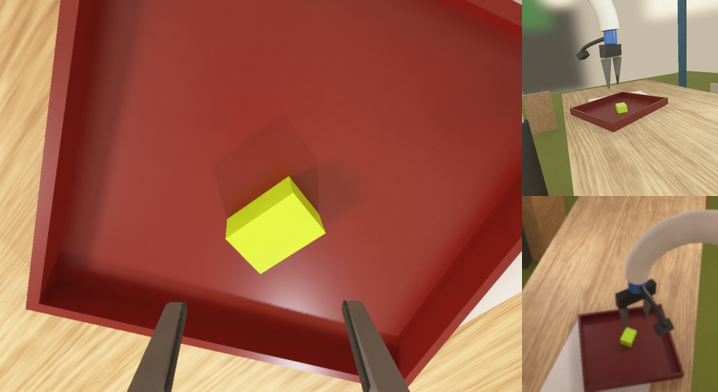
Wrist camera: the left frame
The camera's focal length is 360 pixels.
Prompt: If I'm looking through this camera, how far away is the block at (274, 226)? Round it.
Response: 22 centimeters

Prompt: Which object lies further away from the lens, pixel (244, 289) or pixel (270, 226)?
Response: pixel (244, 289)

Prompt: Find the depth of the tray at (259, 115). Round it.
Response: 21 centimeters

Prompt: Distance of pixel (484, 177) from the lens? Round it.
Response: 24 centimeters

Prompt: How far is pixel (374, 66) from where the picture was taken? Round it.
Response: 20 centimeters

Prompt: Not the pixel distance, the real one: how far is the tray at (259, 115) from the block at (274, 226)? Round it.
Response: 7 centimeters

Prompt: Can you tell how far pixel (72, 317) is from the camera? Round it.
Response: 25 centimeters

